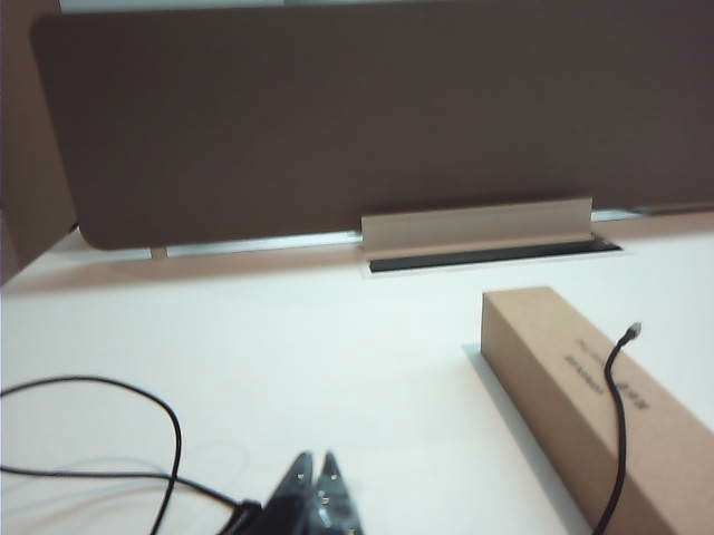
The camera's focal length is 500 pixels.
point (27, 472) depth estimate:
38 centimetres.
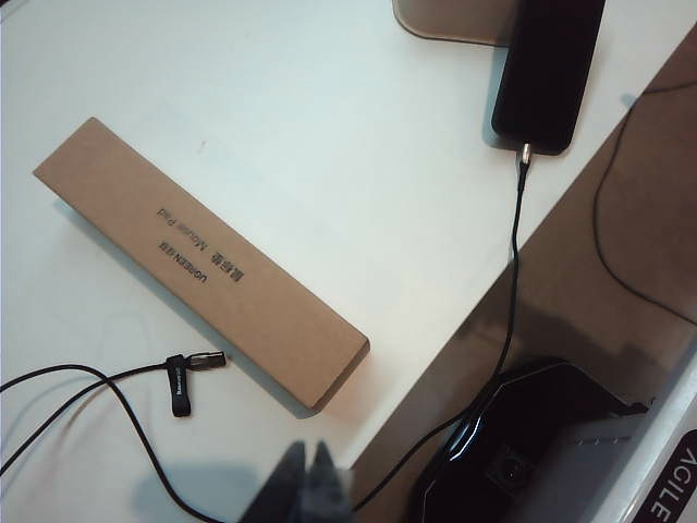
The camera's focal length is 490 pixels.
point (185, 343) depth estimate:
43 centimetres.
